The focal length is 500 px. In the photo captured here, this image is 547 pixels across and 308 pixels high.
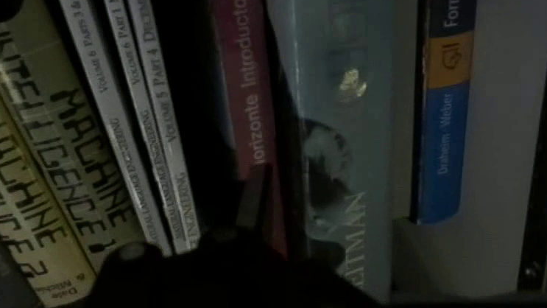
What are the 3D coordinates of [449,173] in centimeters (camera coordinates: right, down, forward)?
(8.7, 1.0, 24.3)

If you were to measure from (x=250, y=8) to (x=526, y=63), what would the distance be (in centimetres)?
10.5

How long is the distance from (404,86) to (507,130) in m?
0.05

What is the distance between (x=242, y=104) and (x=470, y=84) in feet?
0.34

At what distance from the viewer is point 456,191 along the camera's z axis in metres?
0.25

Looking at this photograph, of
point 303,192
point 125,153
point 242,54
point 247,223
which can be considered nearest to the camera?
point 247,223

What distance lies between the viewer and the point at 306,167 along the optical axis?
0.626 ft

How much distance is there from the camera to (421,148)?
232 millimetres

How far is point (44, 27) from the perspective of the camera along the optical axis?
0.20 meters

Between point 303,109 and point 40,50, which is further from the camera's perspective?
point 40,50

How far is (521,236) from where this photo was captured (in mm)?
210

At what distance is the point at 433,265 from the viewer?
0.967ft

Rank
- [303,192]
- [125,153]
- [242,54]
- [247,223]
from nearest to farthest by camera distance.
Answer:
[247,223] → [242,54] → [303,192] → [125,153]

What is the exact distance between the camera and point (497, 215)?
222 mm

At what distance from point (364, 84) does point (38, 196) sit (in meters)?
0.15

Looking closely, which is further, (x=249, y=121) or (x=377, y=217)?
(x=377, y=217)

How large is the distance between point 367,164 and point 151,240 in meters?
0.12

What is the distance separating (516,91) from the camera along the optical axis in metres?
0.19

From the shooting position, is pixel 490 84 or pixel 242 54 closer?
pixel 242 54

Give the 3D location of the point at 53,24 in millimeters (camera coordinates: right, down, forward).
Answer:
(-86, -52, 204)

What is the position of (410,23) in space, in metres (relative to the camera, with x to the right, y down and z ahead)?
(0.057, -0.054, 0.201)

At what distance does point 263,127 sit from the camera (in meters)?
0.19

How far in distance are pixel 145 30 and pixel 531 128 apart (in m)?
0.14
